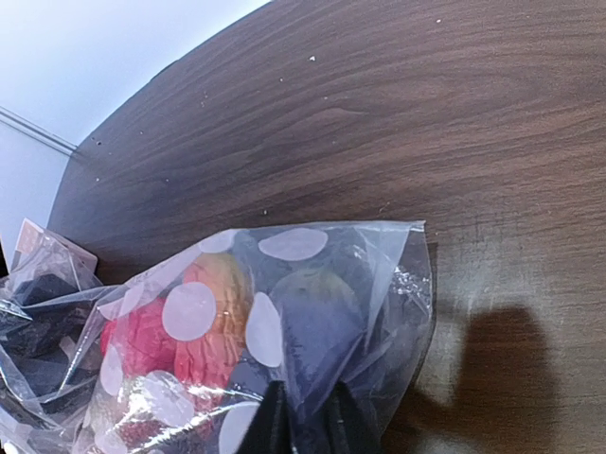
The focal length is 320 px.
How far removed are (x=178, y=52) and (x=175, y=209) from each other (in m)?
0.326

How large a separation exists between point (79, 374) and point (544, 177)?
0.876 ft

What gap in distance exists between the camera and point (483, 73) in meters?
0.155

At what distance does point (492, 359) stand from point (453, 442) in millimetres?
41

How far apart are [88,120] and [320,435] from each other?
807 mm

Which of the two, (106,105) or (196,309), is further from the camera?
(106,105)

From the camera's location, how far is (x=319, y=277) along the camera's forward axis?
4.74 inches

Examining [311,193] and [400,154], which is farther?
[311,193]

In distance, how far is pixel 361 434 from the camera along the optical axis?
62mm

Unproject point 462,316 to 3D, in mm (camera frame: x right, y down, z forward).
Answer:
(68, 40, 126)

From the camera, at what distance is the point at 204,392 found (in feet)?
0.321

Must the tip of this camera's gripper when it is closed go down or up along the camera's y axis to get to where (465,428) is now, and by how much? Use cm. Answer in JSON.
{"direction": "down", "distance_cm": 3.3}

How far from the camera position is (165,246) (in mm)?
265

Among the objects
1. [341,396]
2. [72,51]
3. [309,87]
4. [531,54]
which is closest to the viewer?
[341,396]

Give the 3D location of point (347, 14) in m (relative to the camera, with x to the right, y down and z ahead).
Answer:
(0.036, -0.186, 0.240)

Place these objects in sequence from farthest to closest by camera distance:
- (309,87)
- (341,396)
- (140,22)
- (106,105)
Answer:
1. (106,105)
2. (140,22)
3. (309,87)
4. (341,396)

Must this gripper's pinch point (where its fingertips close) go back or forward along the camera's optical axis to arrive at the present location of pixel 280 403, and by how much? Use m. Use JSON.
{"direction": "back", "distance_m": 0.017}

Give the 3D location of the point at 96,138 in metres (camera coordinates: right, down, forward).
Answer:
(-0.448, -0.183, 0.561)

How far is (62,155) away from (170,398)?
0.918m

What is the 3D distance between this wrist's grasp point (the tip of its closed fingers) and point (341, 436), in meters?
0.033

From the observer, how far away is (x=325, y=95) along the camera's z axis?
0.715ft

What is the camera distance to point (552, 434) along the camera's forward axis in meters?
0.085

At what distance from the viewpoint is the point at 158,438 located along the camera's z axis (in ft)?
0.313

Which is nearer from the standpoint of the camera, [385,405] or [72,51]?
[385,405]

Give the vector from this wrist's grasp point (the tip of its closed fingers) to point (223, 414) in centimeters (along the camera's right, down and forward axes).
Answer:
(-3.0, 0.9, 0.1)

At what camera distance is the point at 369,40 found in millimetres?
214

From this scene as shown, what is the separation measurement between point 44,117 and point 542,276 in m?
0.948
